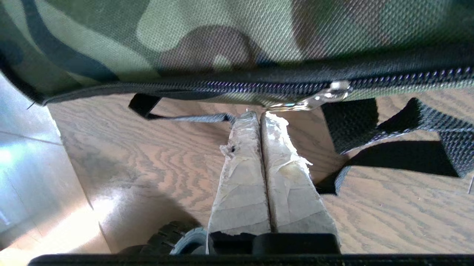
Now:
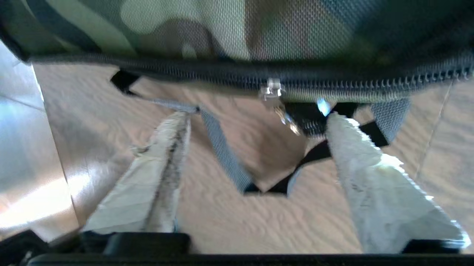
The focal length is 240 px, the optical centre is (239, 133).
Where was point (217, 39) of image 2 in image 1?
[257, 42]
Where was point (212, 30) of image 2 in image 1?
[250, 33]
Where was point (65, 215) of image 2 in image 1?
[96, 244]
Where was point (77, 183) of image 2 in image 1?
[103, 211]
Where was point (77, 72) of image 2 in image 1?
[88, 102]
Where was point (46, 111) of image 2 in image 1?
[63, 144]
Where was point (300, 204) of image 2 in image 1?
[342, 206]
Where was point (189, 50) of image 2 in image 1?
[221, 61]
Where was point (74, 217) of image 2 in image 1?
[105, 245]
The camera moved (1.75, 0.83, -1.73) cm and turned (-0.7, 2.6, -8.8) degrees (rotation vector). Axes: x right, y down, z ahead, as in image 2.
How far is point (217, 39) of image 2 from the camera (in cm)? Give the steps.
Match in image 1: (257, 42)
Lens distortion: small
With the camera's turn undone = (257, 42) rotated by (0.7, -2.6, 8.8) degrees = (260, 42)
Parallax in x = 260 - 217 = 43 px
Pixels from centre = 260 - 239 = 21 px
Depth = (focal length * move right - pixels from centre * move ahead) / parallax = (240 * 1.75 - 21 * (-1.73)) / 43 = (420 - (-36.33)) / 43 = 456.33 / 43 = 10.6 cm
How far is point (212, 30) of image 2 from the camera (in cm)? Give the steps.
Match in image 1: (250, 33)
Lens distortion: small
With the camera's turn undone = (250, 33) rotated by (0.7, -2.6, 8.8) degrees = (255, 32)
Parallax in x = 255 - 212 = 43 px
Pixels from centre = 255 - 239 = 16 px
Depth = (focal length * move right - pixels from centre * move ahead) / parallax = (240 * 1.75 - 16 * (-1.73)) / 43 = (420 - (-27.68)) / 43 = 447.68 / 43 = 10.4 cm
